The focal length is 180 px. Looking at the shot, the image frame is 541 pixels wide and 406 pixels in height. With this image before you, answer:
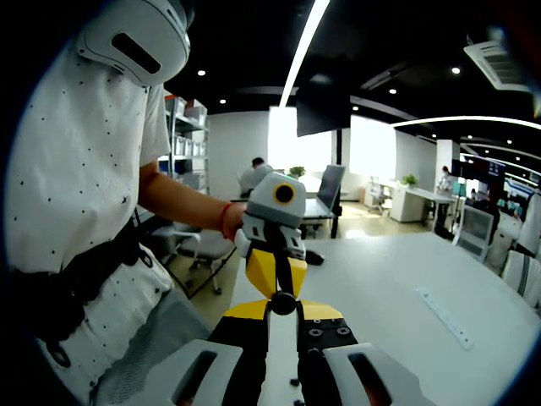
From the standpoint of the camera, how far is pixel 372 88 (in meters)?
2.873

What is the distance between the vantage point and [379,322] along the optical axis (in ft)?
1.122

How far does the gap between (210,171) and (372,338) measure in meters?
4.505

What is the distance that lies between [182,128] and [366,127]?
14.808 ft

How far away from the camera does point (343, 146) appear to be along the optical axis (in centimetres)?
430.9

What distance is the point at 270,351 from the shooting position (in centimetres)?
29.3

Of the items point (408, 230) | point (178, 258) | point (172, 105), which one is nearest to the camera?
point (172, 105)

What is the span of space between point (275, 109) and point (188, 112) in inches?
92.64

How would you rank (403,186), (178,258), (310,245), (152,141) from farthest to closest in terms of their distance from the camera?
(403,186)
(178,258)
(310,245)
(152,141)

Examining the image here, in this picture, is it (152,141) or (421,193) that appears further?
(421,193)

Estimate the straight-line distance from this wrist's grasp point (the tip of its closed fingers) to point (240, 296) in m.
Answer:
0.386

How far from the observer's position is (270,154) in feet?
13.558

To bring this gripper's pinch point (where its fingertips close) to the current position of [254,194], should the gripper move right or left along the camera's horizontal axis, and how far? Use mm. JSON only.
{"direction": "left", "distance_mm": 37}

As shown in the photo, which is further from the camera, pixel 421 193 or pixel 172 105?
pixel 421 193

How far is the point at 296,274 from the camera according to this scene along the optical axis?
0.155m

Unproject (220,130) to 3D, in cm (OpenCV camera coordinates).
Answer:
(-145.1, -210.9, 390.8)

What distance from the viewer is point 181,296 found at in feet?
0.916

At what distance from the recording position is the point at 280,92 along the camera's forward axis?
3.258 m

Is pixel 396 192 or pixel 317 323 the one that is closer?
pixel 317 323

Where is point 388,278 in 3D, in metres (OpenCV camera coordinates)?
(0.379, 0.217, 0.512)

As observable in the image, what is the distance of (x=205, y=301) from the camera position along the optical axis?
51.52 inches

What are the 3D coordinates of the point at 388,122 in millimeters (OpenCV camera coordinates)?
(3227, -2770, 4046)

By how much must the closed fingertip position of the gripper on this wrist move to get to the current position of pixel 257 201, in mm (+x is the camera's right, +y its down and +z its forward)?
(-32, -80, 103)

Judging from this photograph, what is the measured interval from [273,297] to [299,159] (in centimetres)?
434.3

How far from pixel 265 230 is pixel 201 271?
1.704 m

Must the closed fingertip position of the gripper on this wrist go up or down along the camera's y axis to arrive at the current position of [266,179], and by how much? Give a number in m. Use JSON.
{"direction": "up", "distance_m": 0.109}

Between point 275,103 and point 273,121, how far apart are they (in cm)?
49.1
